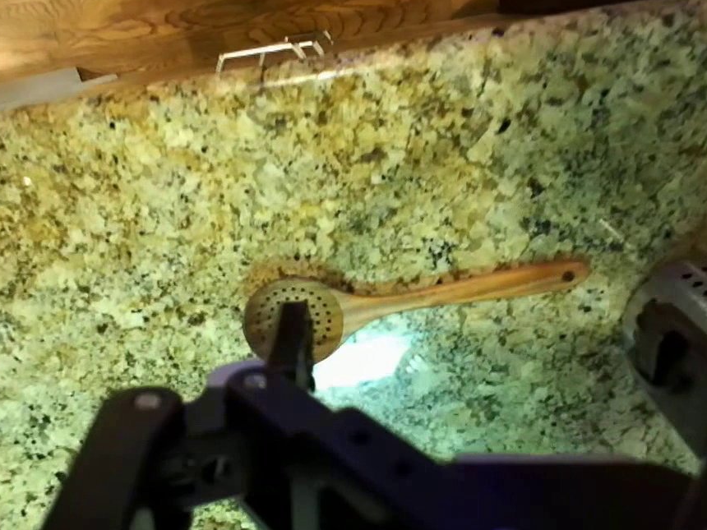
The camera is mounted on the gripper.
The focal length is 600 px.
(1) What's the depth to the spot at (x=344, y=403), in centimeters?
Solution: It's about 53.7 centimeters away.
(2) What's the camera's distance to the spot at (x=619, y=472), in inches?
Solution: Looks like 3.6 inches.
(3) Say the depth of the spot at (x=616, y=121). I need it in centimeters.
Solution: I'd estimate 44.4 centimeters.
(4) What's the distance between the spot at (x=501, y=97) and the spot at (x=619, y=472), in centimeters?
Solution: The distance is about 38.4 centimeters.
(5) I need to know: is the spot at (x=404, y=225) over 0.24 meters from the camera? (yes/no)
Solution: Yes
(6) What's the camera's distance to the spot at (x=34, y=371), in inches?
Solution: The spot at (x=34, y=371) sits about 20.5 inches away.
